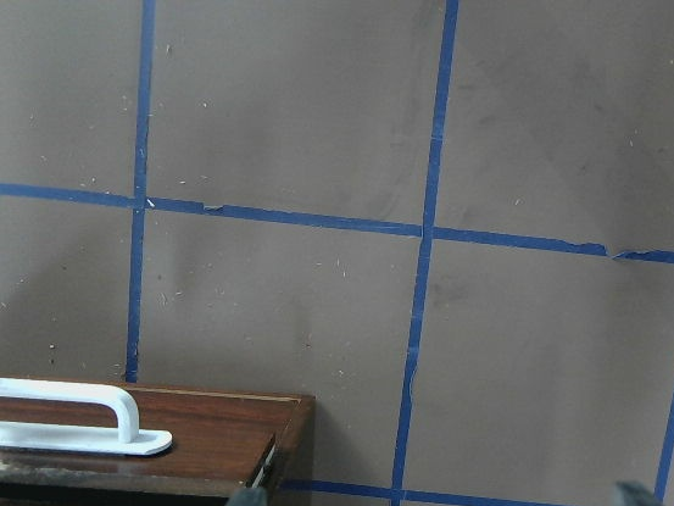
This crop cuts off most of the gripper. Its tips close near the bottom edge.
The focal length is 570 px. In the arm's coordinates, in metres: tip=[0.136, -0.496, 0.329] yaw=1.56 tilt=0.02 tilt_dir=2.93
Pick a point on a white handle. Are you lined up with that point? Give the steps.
White handle: at (112, 396)
Spot straight below the gripper: (408, 328)
Error right in the image ≈ -0.197 m
Error up in the image ≈ -0.021 m
Image right, in the arm's axes = (cos(yaw), sin(yaw)) = (cos(1.56), sin(1.56)) = (0.011, 1.000)
Image up, in the arm's axes = (-sin(yaw), cos(yaw)) = (-1.000, 0.011)
Move = error right · image right + error up · image up = -0.197 · (0.011, 1.000) + (-0.021) · (-1.000, 0.011) = (0.019, -0.197) m
Target = tip + move = (0.136, -0.496) + (0.019, -0.197) = (0.155, -0.693) m
Distance to move = √(0.019² + (-0.197)²) = 0.198 m
Lined up (within 0.02 m)? 0.198 ≥ 0.02, so no
